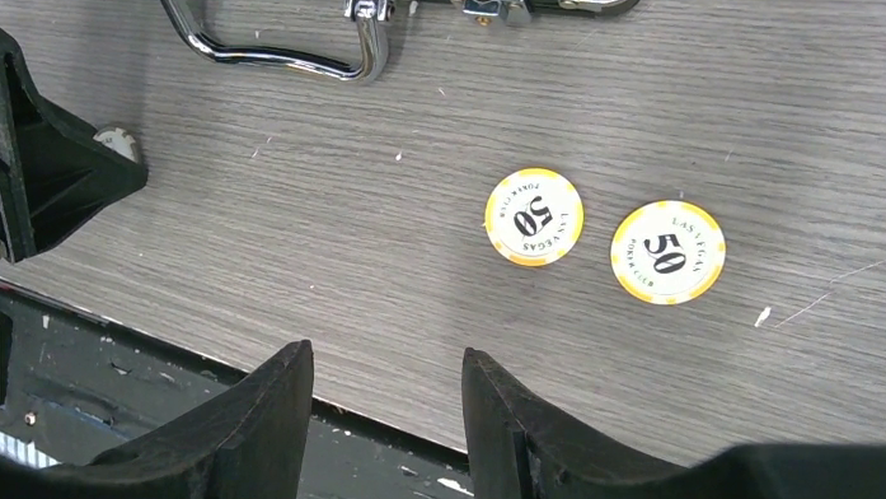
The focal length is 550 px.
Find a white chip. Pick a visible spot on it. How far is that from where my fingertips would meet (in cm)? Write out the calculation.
Where the fingertips would meet: at (383, 360), depth ≈ 14.9 cm
White chip: at (670, 238), depth ≈ 20.8 cm
Forward = object depth - fingertip depth = 20.8 - 14.9 = 5.9 cm
Right of the fingertips ≈ 10.8 cm
Down from the fingertips ≈ -4.0 cm
Straight-line distance = √(forward² + right² + down²) = √(5.9² + 10.8² + (-4.0)²) = 12.9 cm
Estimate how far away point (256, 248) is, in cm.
28.6
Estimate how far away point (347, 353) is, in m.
0.28
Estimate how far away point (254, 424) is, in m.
0.09
